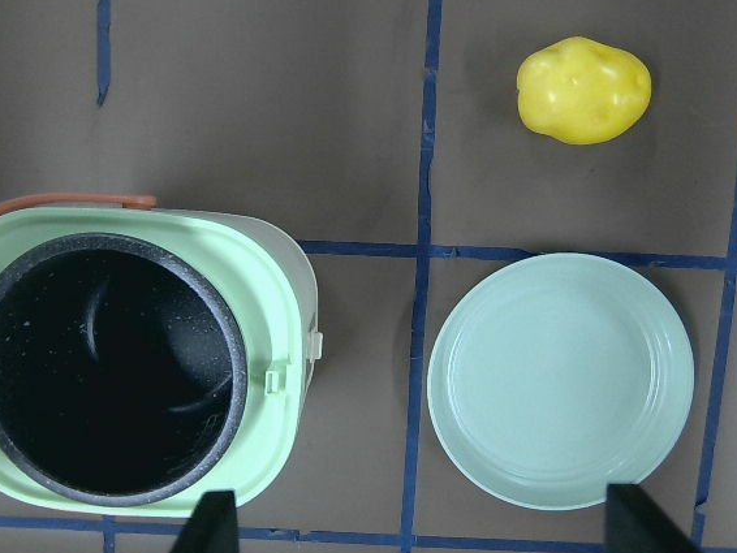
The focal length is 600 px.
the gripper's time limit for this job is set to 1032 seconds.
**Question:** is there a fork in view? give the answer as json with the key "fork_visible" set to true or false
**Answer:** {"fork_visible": false}

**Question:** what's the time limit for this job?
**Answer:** the time limit is 1032 seconds.

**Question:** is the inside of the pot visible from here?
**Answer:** yes, it is

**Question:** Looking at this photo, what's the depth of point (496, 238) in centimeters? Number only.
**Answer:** 46.3

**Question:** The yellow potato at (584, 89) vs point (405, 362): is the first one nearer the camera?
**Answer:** yes

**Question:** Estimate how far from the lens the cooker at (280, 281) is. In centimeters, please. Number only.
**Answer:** 30.4

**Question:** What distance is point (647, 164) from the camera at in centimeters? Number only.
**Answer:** 45.4

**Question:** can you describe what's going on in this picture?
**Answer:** it's a top-down view of a grey-brown surface marked into sections with blue tape. a pale green and white cooker with a dark pot sits open on the left, with a pale round plate at the lower right and a lumpy yellow object at the upper right. two dark gripper fingers poke in at the bottom edge.

